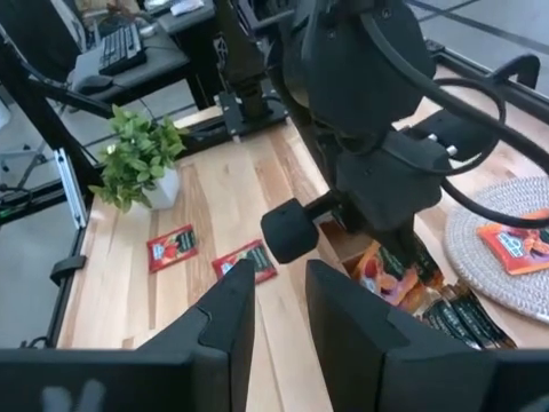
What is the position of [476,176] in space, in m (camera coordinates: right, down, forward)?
(0.259, -0.038, 0.500)

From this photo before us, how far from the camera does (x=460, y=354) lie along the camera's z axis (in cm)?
4.4

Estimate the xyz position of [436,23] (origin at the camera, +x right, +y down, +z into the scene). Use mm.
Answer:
(1230, -1395, 2939)

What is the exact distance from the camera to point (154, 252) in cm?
54.3

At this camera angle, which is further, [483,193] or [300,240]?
[483,193]

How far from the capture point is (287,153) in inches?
25.46

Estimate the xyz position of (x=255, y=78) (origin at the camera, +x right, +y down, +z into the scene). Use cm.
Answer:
(-3.6, -23.3, 68.0)

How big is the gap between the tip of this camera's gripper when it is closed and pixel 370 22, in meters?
0.13

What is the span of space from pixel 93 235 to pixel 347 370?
634mm

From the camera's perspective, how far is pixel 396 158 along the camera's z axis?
230mm

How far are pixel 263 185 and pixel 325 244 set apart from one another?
0.639 ft

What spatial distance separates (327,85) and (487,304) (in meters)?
0.30

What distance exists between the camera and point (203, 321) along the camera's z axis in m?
0.07

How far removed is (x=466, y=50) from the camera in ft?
8.19

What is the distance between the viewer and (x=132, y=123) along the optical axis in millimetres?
523

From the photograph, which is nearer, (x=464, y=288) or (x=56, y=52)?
(x=464, y=288)

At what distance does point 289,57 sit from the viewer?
8.42 inches

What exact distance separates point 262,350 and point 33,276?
6.729 ft

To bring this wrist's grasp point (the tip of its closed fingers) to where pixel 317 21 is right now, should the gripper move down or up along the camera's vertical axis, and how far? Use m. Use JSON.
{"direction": "up", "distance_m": 0.107}

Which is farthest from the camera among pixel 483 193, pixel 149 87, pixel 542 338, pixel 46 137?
pixel 149 87

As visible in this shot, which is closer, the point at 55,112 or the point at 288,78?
the point at 288,78

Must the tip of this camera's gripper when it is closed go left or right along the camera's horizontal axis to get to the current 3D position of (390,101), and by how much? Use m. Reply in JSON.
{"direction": "right", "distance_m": 0.056}

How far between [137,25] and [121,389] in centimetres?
150.6

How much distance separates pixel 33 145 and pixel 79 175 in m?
2.97

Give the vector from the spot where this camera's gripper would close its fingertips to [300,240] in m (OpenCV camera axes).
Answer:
(0.017, 0.007, 0.178)

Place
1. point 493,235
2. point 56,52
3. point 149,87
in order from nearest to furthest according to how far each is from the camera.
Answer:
1. point 493,235
2. point 149,87
3. point 56,52

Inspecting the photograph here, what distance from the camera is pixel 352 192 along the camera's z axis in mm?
253
